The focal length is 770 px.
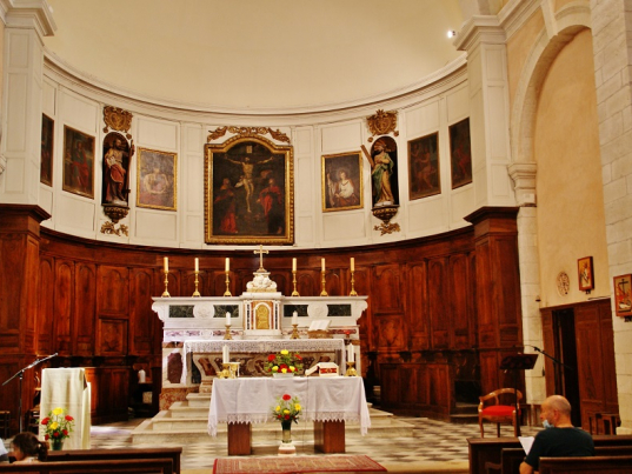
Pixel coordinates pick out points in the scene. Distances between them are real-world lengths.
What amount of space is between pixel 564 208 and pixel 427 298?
4.46 metres

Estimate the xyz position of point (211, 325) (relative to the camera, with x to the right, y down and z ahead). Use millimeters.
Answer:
(-2096, 1766, 15245)

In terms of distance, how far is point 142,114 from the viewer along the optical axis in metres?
17.8

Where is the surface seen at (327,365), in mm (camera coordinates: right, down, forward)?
(175, 1934, 11565)

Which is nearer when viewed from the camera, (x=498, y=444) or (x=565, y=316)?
(x=498, y=444)

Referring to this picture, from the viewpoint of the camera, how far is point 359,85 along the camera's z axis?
18.9m

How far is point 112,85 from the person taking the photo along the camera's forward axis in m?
17.0

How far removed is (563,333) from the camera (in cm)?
1336

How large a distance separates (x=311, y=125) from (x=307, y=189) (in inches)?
63.8

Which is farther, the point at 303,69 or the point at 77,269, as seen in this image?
the point at 303,69

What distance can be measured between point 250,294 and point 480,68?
20.7 feet

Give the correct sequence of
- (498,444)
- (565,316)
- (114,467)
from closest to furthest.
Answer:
(114,467) < (498,444) < (565,316)

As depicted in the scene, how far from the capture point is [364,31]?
18143 millimetres

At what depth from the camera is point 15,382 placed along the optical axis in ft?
40.8

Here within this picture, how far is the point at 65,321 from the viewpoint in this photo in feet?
50.2

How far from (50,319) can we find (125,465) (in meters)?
9.92

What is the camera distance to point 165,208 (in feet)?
58.8

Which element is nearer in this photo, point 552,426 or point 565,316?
point 552,426

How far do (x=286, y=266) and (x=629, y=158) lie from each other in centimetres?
1054

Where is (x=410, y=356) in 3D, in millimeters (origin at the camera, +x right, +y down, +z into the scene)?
(2055, 2626, 16852)

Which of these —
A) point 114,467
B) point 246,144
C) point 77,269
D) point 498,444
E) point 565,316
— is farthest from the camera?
point 246,144

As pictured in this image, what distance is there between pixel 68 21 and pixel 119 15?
120 centimetres

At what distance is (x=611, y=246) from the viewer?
9.46 metres
